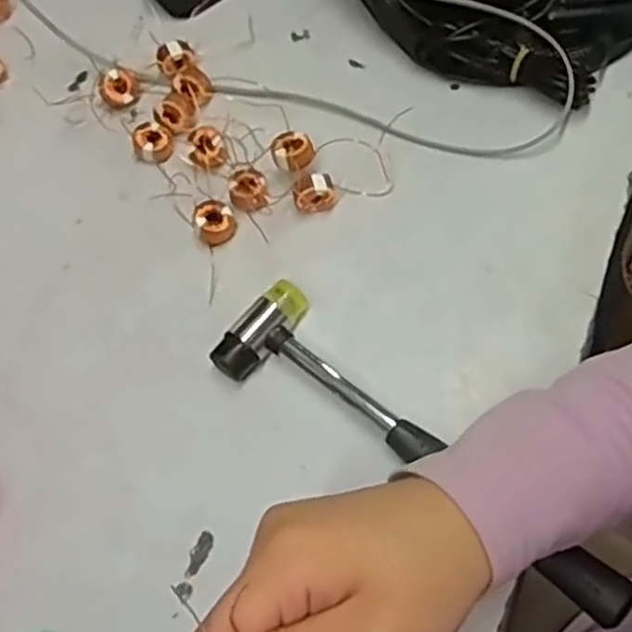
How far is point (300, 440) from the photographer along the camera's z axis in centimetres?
38.9

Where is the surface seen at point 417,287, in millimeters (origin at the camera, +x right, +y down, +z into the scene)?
(60, -17, 426)

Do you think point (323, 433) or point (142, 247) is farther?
point (142, 247)

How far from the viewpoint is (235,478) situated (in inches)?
15.15

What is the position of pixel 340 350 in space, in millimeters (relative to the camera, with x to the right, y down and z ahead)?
(14, 20, 408)

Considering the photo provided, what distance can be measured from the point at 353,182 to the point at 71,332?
19.1cm

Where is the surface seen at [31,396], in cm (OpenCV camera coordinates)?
(-16.0, 4.5, 41.8)

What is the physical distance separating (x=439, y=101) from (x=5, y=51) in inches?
12.40

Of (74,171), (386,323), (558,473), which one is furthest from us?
(74,171)

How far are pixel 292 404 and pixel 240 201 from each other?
0.433ft

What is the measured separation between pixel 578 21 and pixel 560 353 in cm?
22.9

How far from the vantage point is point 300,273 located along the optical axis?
0.434m

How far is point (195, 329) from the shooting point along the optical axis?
16.72 inches

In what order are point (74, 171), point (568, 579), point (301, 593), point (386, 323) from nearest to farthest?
point (301, 593) → point (568, 579) → point (386, 323) → point (74, 171)

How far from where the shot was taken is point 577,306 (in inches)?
16.05

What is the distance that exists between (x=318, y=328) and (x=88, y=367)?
133 mm

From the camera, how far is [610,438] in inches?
11.03

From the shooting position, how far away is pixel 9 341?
0.431 meters

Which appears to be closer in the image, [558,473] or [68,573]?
[558,473]

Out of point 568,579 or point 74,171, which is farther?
point 74,171

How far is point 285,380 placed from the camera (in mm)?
401

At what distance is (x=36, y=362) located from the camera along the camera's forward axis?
425mm

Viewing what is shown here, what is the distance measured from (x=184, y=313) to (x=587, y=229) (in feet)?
0.801
